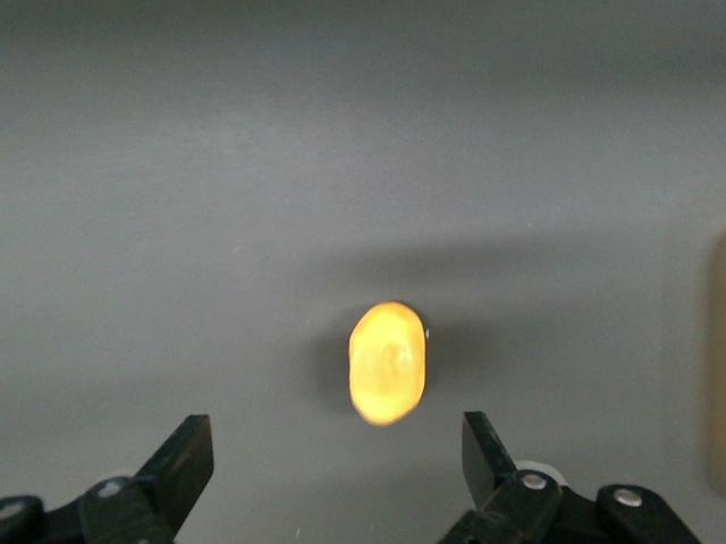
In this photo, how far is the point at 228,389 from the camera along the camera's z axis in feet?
1.195

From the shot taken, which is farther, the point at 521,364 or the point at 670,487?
the point at 670,487

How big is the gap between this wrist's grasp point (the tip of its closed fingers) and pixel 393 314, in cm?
17.9

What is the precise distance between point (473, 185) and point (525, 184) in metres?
0.042

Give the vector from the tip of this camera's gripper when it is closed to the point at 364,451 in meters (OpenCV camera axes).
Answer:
(0.009, 0.090, 0.216)

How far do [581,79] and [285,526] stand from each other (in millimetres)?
446

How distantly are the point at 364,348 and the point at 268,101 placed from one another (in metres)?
0.197

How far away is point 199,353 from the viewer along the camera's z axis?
14.08 inches

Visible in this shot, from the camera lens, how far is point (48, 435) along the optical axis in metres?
0.364

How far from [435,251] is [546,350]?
130 mm

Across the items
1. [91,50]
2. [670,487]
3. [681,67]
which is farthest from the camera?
[670,487]

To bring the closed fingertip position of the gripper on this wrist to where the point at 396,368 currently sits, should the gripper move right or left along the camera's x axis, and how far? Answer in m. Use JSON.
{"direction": "right", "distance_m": 0.032}

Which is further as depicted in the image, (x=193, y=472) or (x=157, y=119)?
(x=157, y=119)

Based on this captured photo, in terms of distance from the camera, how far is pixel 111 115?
0.323 m

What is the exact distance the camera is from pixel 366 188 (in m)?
0.341

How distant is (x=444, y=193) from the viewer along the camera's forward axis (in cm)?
34.4

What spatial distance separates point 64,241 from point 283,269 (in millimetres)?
169

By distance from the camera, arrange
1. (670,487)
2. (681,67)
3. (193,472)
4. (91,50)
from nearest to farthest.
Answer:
(193,472) → (91,50) → (681,67) → (670,487)

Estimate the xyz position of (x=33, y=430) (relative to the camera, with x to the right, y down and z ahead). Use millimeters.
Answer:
(-277, 128, 363)

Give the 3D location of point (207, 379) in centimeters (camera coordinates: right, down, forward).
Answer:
(-13.2, 8.4, 36.2)

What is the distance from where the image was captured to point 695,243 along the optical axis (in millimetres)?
361

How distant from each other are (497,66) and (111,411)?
414 mm

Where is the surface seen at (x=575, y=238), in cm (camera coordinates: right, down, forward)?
(17.0, -3.1, 35.6)

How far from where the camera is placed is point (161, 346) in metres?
0.355

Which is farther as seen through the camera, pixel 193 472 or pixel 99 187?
pixel 99 187

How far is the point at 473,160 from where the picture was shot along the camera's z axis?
0.341m

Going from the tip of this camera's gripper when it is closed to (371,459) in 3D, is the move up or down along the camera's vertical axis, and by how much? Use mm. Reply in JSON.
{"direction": "down", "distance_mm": 97}
